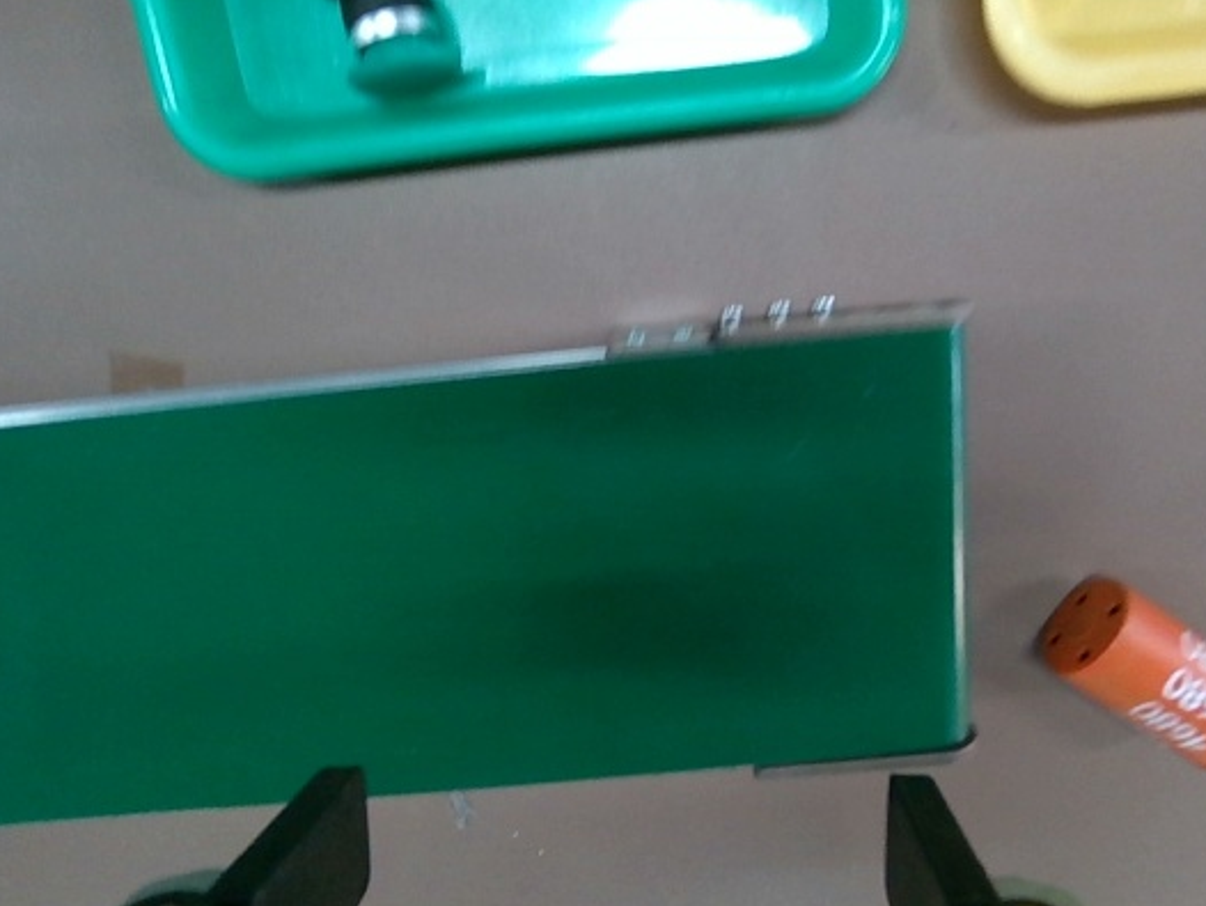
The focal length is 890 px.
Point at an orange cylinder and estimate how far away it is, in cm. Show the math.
Position in the image: (1108, 641)
Edge pixels: (1129, 718), (1189, 631)
Apparent size = sqrt((1189 - 1129)^2 + (718 - 631)^2) = 106 px
True size: about 4.1 cm
Depth = focal length * true size / apparent size = 890 * 4.1 / 106 = 34.4 cm
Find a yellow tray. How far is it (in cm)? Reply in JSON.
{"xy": [1103, 10], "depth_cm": 30.8}
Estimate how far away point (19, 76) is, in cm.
31.9
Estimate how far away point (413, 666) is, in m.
0.304
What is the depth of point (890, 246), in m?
0.333
